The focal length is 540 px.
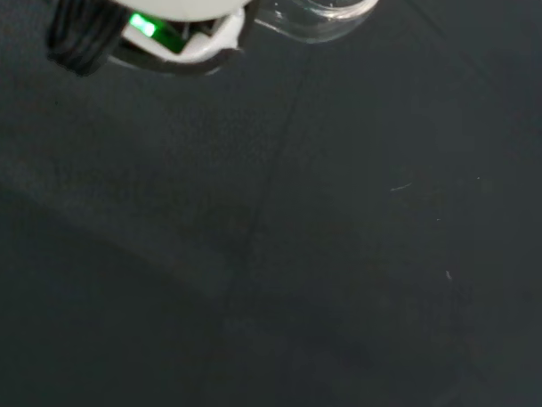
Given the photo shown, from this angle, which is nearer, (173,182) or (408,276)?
(173,182)

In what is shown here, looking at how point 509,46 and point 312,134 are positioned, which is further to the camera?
point 509,46

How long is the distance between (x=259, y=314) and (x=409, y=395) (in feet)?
0.467

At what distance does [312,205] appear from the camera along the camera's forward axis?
0.413m

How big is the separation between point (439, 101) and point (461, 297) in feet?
0.674

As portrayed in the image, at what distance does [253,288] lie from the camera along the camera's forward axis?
14.11 inches

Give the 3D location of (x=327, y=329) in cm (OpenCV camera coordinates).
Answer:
(4.0, 8.9, 38.3)

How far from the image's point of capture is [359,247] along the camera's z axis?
428 mm

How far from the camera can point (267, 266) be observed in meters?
0.371

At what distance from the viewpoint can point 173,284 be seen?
12.86 inches

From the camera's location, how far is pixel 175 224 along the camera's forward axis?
340 mm

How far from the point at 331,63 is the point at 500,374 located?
1.021ft

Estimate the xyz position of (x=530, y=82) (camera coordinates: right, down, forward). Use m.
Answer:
(0.335, -0.157, 0.706)

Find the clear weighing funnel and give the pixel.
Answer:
(321,13)

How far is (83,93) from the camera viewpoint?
33.3 cm

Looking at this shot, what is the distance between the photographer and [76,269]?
0.976 ft

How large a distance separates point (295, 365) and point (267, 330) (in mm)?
31

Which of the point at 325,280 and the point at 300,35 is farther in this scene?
the point at 300,35
